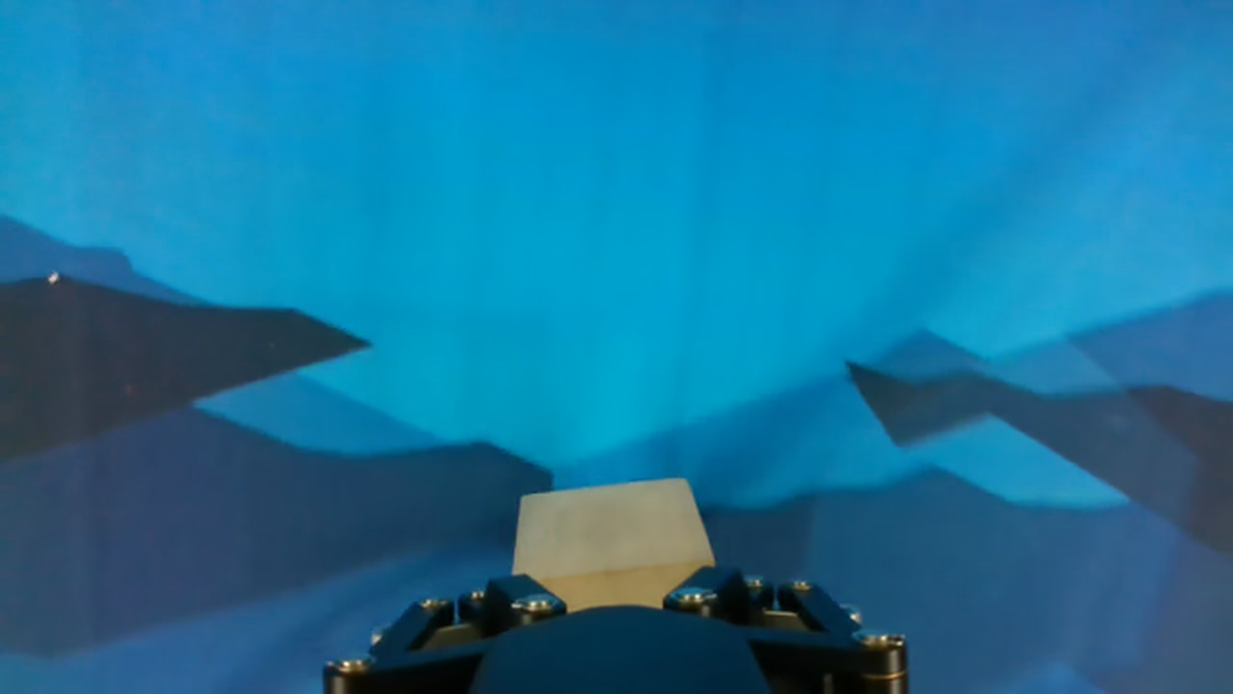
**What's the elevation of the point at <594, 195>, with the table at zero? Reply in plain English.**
It's 0.0 inches up.

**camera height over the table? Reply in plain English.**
The camera is at 11.5 inches.

